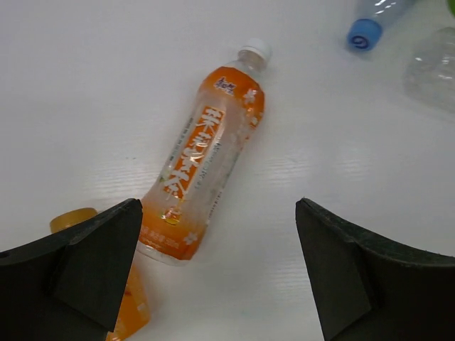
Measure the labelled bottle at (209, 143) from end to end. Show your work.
Physical span ≈ 21.8 cm
Edge pixels: (153, 258), (260, 40)
Span in pixels = √((260 − 153)² + (258 − 40)²) = 243 px
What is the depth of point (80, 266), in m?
0.09
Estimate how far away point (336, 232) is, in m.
0.10
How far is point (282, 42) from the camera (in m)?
0.31
